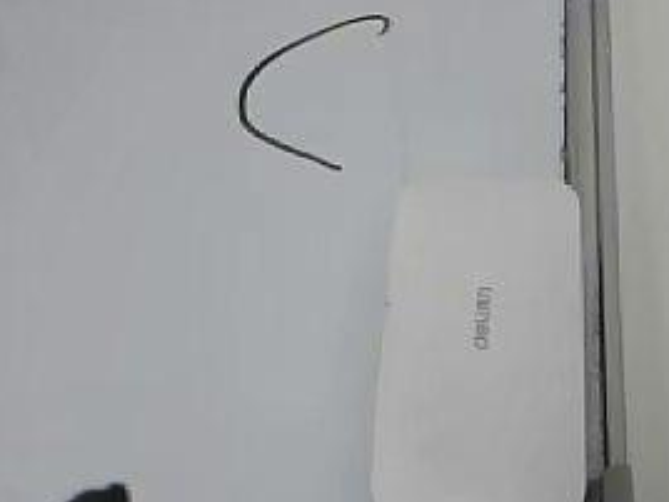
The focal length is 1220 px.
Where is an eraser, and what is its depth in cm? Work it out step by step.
Pixel: (478, 360)
Opposite edges: (381, 359), (590, 369)
Size in the image = sqrt((590 - 381)**2 + (369 - 359)**2) = 209 px
Physical size ~ 6.3 cm
Depth = focal length * physical size / size in the image = 1220 * 6.3 / 209 = 36.8 cm
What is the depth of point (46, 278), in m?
0.417
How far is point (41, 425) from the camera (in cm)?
38.5
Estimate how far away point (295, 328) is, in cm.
40.2
